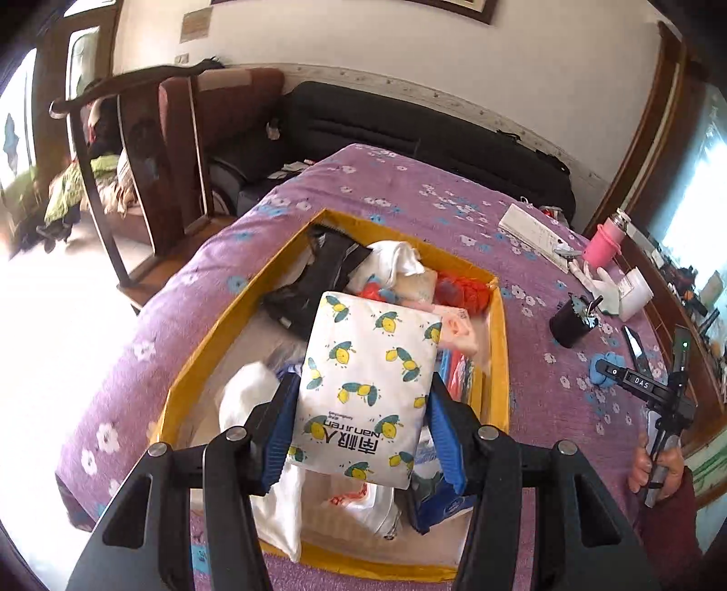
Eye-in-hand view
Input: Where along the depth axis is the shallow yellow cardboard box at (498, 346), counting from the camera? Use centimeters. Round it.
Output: Its depth is about 25 cm.
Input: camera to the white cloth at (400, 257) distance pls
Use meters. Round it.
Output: 0.29 m, roughly.
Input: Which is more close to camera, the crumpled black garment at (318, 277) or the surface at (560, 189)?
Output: The crumpled black garment at (318, 277) is closer.
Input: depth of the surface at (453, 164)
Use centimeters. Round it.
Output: Depth: 134 cm.
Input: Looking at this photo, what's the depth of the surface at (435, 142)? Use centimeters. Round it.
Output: It's 131 cm away.
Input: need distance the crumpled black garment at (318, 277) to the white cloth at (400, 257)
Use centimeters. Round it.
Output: 9 cm or so.
